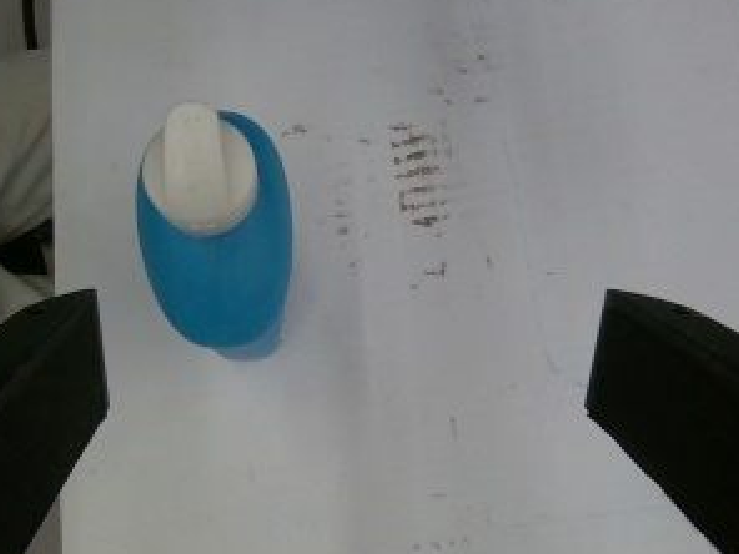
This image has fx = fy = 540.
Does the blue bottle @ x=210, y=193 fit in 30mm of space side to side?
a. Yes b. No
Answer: b
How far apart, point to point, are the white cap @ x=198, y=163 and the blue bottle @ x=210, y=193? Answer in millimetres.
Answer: 9mm
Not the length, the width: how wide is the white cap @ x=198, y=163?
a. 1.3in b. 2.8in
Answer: a
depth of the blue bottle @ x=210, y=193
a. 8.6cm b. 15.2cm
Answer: b
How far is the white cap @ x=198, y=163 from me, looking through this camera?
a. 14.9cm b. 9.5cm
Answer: a
